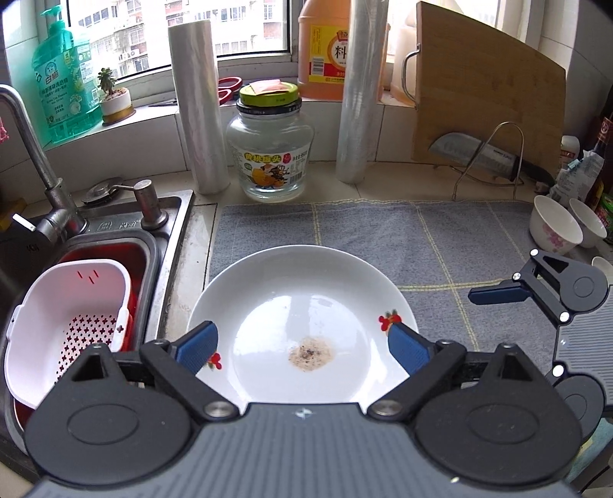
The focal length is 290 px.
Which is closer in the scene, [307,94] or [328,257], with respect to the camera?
[328,257]

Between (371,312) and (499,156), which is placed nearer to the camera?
(371,312)

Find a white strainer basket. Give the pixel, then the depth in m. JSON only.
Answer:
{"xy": [69, 322], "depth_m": 0.307}

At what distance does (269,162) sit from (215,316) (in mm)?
198

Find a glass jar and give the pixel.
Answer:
(270, 149)

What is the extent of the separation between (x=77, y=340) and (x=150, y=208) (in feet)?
0.720

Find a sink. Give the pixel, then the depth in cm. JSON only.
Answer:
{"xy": [115, 244], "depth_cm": 34.2}

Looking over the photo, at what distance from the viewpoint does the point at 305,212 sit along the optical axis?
1.210 feet

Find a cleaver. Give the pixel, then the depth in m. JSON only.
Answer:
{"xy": [474, 153], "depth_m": 0.366}

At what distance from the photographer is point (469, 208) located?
0.388 meters

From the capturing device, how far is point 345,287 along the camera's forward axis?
0.263 metres

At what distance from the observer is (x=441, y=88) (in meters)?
0.321

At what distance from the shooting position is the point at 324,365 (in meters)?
0.222

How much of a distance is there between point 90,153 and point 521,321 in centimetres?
70.5

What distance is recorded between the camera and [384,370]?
21.0cm

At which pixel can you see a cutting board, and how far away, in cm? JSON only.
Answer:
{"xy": [486, 100], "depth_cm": 32.7}

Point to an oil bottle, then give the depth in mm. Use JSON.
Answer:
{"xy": [323, 49], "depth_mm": 336}

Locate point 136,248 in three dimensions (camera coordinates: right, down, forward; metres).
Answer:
(-0.225, -0.012, 0.338)

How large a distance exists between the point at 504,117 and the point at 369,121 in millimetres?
244

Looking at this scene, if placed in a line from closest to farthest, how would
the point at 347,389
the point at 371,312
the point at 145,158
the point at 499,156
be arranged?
the point at 347,389 < the point at 371,312 < the point at 499,156 < the point at 145,158

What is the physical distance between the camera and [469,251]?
0.334m

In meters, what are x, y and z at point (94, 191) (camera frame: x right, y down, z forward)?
(-0.357, -0.112, 0.383)

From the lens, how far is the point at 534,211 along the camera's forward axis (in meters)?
0.335
